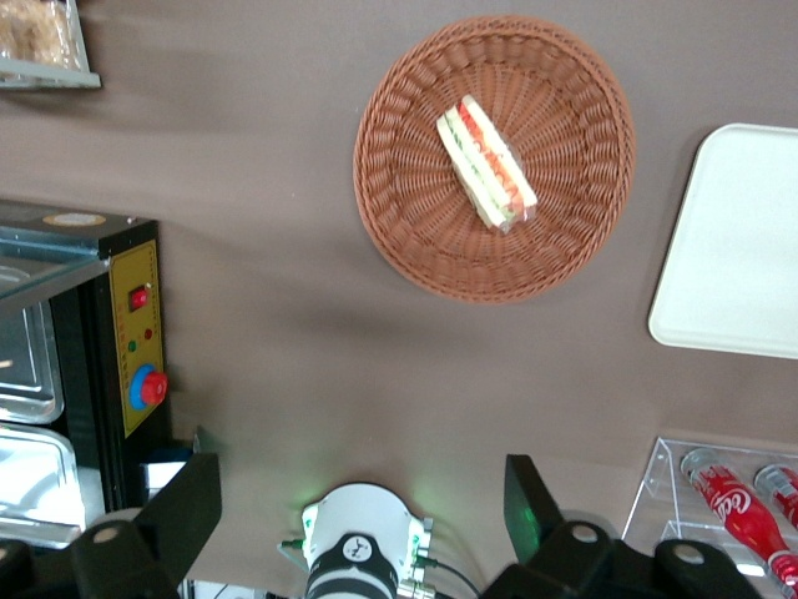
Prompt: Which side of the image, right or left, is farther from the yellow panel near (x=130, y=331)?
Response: right

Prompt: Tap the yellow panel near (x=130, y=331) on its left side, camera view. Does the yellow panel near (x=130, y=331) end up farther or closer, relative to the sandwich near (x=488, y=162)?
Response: closer

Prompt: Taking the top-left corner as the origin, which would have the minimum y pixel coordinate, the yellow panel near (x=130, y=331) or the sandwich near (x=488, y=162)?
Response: the sandwich

